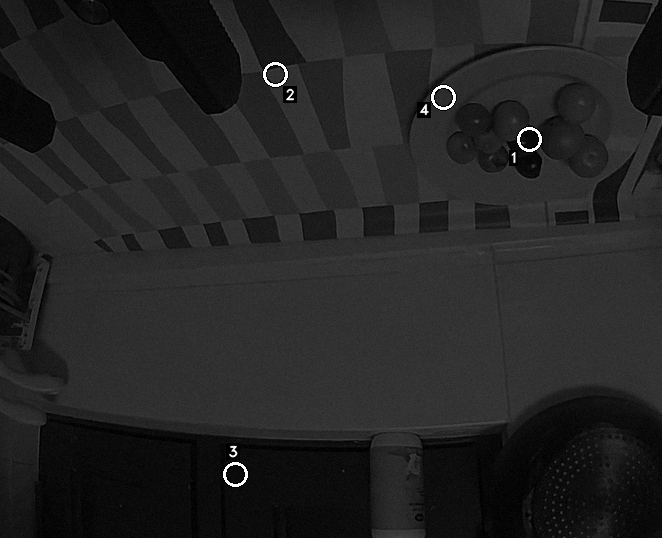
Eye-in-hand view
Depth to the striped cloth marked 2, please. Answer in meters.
0.363 m.
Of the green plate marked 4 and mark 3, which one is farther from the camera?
Mark 3.
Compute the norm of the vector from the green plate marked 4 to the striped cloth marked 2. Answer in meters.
0.140 m.
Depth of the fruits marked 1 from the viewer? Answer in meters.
0.375 m.
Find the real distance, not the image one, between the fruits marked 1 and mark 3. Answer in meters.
0.537 m.
